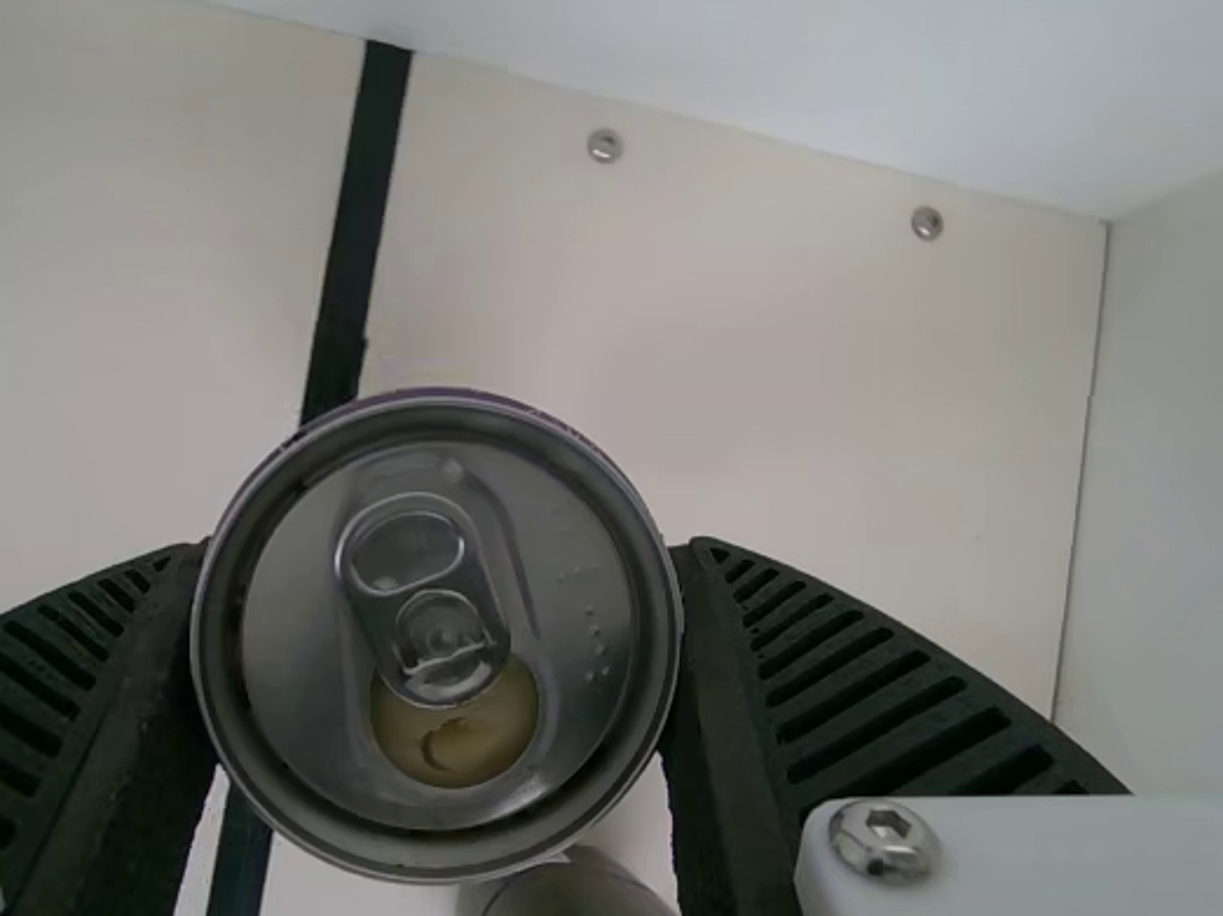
How wide does the hand have to open to take the can seen at x=439, y=612 (millimetres)? Roughly is fine. Number only. 53
What distance is the can seen at x=439, y=612 from the camera at (millimetres)? Roughly is fine. Number only. 98
